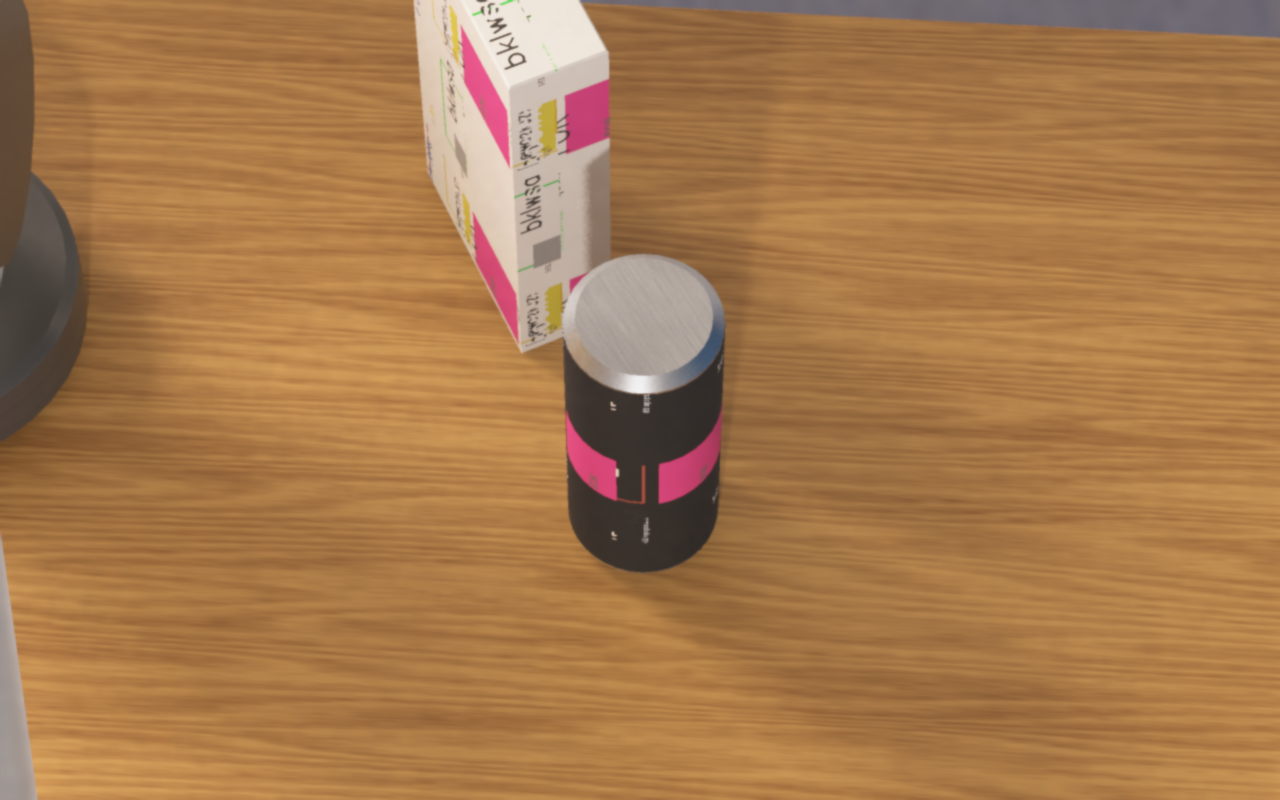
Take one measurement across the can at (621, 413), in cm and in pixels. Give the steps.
True size ~ 5.2 cm
Edge pixels: (565, 413), (721, 413)
Apparent size = 721 - 565 = 156 px
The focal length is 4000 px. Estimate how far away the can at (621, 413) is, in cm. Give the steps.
Distance from the camera = focal length * true size / apparent size = 4000 * 5.2 / 156 = 133.3 cm
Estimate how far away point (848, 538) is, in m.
1.41
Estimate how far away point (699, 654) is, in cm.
138.9
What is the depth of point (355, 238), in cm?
147.4
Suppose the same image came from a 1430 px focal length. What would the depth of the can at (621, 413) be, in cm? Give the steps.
Distance from the camera = focal length * true size / apparent size = 1430 * 5.2 / 156 = 47.7 cm
